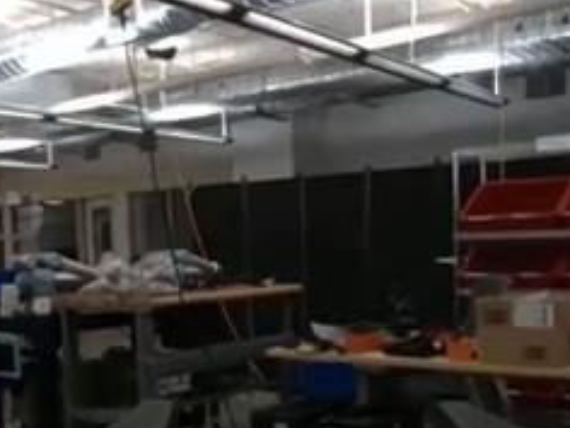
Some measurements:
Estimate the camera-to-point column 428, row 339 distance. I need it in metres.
3.16 meters
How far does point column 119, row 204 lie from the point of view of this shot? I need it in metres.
5.78 meters
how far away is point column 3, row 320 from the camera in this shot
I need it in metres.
4.16 meters
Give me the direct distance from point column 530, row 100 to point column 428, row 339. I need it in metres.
2.62 meters
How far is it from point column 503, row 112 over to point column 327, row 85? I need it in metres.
1.18 meters
